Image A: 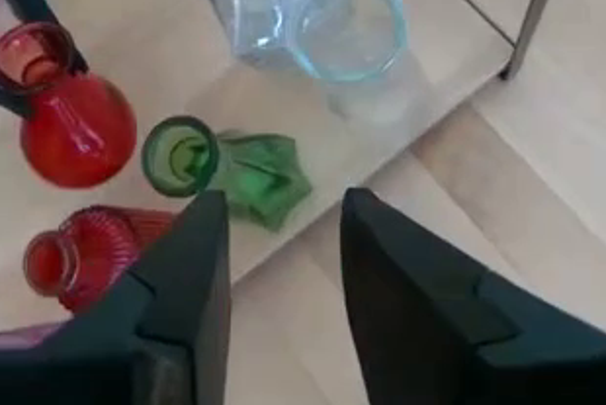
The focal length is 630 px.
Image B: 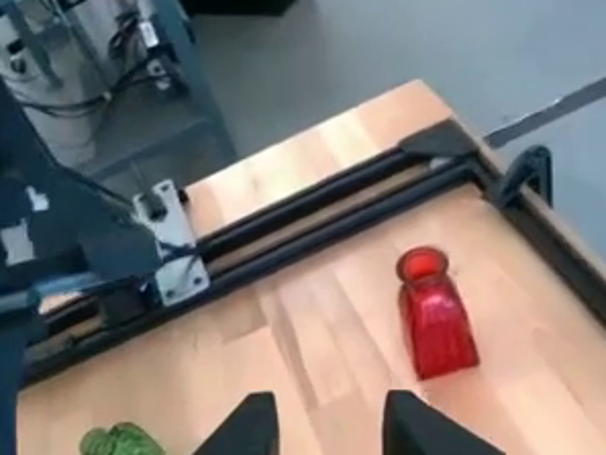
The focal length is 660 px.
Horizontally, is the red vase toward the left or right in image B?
right
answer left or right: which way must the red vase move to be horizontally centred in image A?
right
